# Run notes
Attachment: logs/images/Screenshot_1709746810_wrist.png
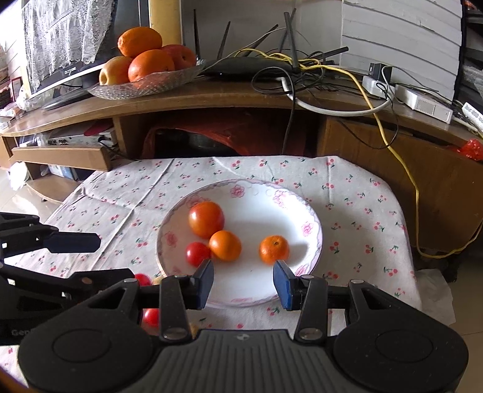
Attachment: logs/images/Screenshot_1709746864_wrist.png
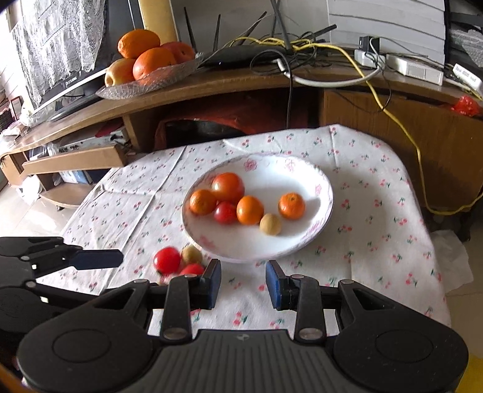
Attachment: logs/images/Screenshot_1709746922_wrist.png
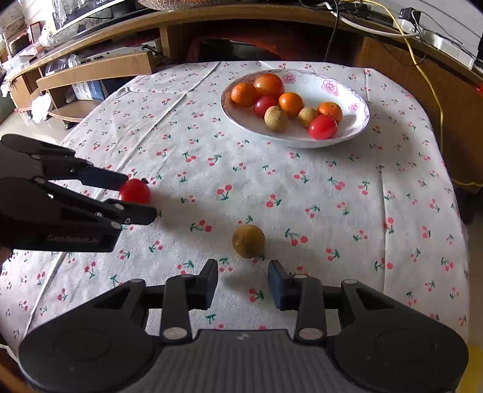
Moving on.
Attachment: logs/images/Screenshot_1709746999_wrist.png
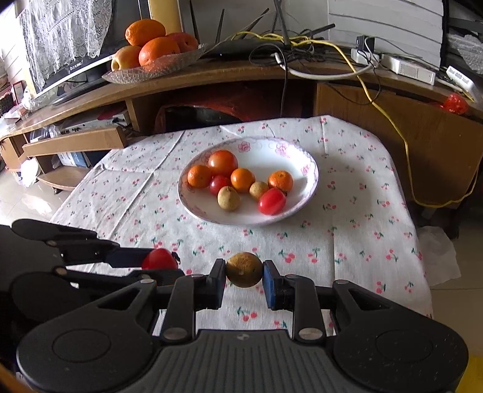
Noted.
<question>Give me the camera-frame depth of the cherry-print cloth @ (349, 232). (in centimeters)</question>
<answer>24.1 cm from the camera.</answer>
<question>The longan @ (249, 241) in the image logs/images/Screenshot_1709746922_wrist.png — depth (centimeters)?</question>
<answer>The camera is 15.4 cm from the longan @ (249, 241) in the image logs/images/Screenshot_1709746922_wrist.png.</answer>
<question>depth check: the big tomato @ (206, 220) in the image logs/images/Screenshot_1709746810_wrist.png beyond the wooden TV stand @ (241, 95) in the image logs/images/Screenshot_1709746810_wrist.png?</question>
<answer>No</answer>
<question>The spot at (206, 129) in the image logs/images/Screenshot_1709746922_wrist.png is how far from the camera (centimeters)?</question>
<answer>That's 27.7 cm.</answer>
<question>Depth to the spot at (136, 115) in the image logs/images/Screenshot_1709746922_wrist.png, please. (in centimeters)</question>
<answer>Its depth is about 31.4 cm.</answer>
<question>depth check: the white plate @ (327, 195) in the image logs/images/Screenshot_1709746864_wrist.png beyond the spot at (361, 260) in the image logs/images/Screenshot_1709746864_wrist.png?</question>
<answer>Yes</answer>
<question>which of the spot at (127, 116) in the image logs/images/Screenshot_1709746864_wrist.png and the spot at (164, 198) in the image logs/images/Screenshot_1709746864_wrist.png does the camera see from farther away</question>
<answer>Looks like the spot at (127, 116) in the image logs/images/Screenshot_1709746864_wrist.png.</answer>
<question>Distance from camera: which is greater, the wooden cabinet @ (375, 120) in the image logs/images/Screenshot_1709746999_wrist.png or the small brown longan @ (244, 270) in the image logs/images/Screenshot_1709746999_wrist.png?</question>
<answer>The wooden cabinet, I'd say.</answer>
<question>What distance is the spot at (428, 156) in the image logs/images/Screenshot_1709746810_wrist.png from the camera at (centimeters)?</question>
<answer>Its depth is about 29.2 cm.</answer>
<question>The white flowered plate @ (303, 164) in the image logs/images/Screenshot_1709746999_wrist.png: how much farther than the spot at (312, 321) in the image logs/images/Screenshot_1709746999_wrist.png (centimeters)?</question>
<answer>24.4 cm more distance.</answer>
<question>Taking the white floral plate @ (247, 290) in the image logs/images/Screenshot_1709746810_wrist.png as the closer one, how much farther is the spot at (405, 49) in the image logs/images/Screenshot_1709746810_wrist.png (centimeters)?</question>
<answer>20.5 cm, approximately.</answer>
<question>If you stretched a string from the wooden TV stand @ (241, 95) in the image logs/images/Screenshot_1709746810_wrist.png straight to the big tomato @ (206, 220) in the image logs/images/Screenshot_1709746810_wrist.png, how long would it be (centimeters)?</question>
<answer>Around 19.8 cm.</answer>
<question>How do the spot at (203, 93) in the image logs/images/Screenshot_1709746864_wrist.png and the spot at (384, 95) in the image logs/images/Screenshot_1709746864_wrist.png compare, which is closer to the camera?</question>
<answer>The spot at (384, 95) in the image logs/images/Screenshot_1709746864_wrist.png.</answer>
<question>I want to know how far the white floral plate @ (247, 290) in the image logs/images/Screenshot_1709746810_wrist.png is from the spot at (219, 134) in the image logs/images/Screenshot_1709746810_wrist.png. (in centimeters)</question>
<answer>It comes to 30.1 cm.</answer>
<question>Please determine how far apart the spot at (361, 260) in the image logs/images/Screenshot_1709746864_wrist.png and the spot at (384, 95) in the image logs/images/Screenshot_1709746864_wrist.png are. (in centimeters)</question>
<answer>28.5 cm or so.</answer>
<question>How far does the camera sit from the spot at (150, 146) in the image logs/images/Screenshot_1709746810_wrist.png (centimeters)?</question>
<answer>The depth is 46.6 cm.</answer>
